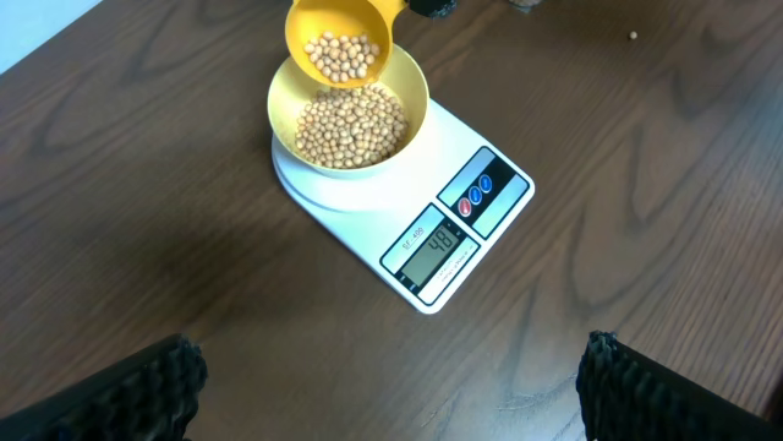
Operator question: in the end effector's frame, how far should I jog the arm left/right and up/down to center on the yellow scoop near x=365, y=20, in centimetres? 1.8 centimetres to the left / 7.6 centimetres up.
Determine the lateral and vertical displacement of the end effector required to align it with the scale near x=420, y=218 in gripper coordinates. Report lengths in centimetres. 2.1 centimetres to the right / 7.0 centimetres down.
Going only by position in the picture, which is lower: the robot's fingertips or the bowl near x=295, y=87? The robot's fingertips.
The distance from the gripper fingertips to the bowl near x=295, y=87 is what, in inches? 10.8 inches.
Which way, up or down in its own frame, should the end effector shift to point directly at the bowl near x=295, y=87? Up.
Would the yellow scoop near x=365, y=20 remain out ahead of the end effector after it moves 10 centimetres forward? Yep.
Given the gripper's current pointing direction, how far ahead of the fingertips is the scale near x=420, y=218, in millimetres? 225 millimetres.
